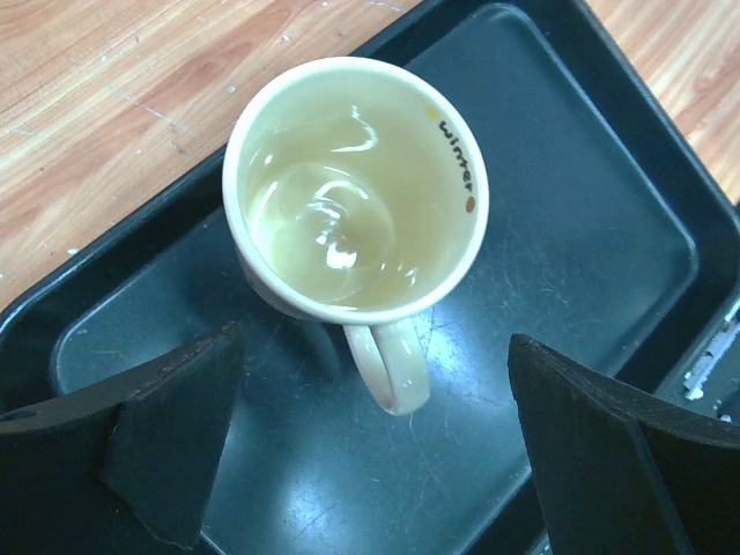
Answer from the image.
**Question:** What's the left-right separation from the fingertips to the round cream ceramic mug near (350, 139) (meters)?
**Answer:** I'd say 0.011m left.

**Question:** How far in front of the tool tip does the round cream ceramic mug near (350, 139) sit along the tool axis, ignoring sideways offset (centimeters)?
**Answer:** Something like 7.0cm.

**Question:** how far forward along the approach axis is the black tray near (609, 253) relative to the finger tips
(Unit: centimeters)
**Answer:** 10.7cm ahead.

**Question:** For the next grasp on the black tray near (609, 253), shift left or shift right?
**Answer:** Right, judging by the image.

